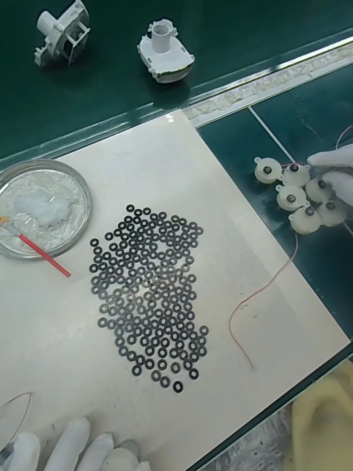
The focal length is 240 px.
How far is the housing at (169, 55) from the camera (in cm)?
37.9
